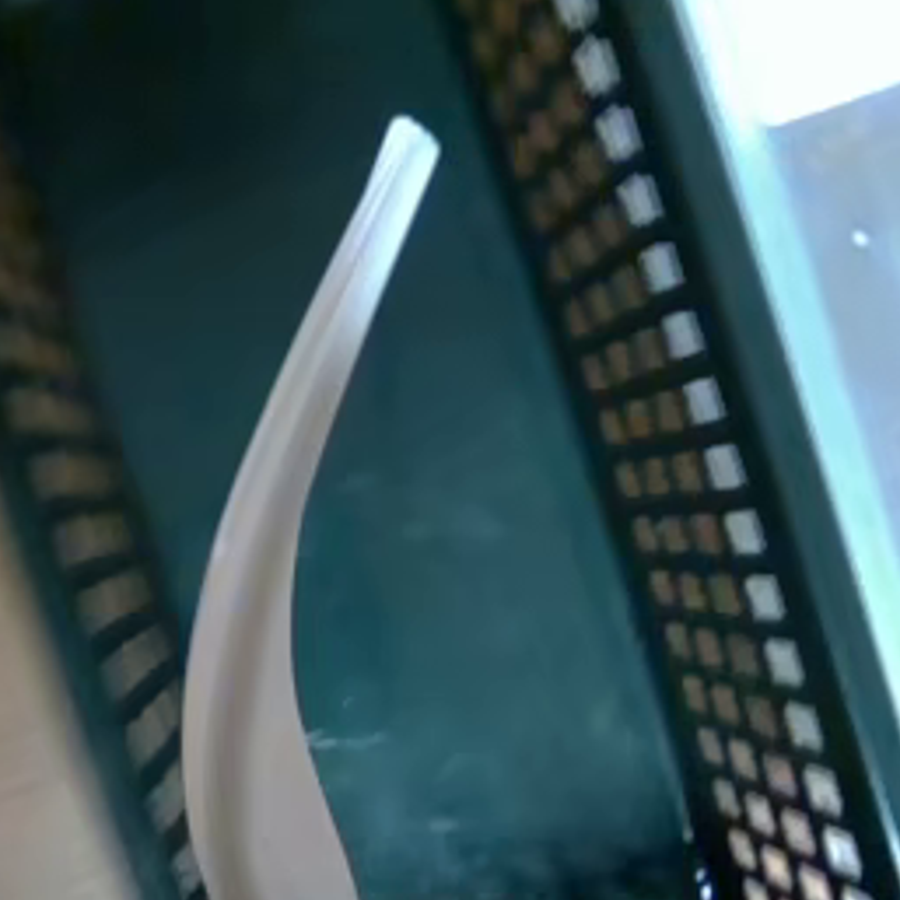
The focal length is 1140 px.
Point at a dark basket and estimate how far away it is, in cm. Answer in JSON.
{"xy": [607, 740], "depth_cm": 26.8}
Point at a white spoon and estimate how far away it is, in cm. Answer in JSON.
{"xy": [264, 831], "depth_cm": 8.5}
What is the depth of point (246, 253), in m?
0.26
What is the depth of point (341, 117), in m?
0.26
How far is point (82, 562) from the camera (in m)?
0.20
